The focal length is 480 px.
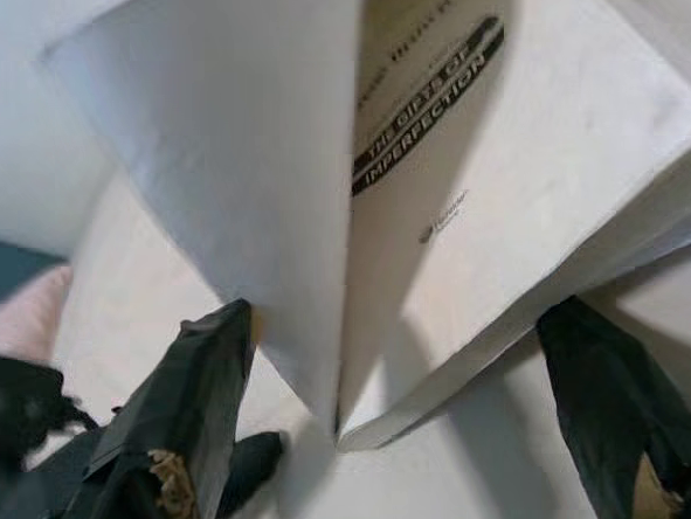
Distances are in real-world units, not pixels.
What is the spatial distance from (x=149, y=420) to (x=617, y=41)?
0.310ft

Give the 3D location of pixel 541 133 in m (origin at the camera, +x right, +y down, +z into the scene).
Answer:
(0.037, -0.024, 0.090)

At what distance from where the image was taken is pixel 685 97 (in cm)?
6.4

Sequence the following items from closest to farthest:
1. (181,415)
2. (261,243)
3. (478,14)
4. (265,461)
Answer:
(181,415)
(261,243)
(478,14)
(265,461)

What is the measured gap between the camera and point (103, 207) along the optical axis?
83.0 cm

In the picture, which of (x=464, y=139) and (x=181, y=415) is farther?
(x=464, y=139)

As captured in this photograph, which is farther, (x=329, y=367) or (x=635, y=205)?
(x=329, y=367)

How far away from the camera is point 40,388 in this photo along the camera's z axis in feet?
0.739

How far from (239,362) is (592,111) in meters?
0.077

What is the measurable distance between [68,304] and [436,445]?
793 mm

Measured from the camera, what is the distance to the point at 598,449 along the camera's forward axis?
0.248 ft

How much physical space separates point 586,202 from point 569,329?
0.069ft

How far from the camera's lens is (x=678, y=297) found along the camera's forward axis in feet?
0.291

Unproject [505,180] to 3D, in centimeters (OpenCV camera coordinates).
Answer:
(3.2, -1.6, 9.6)

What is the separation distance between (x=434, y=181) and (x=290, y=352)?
0.055 metres

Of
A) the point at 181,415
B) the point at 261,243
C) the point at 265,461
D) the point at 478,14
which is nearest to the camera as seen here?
the point at 181,415

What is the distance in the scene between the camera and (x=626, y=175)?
0.230 feet

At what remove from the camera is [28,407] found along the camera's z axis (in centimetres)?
22.0

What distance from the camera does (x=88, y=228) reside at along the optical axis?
0.889 meters

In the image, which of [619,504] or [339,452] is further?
[339,452]

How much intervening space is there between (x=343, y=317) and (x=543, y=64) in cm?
7.1

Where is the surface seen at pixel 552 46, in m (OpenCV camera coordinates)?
(0.042, -0.043, 0.096)

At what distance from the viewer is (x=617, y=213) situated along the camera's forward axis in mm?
71
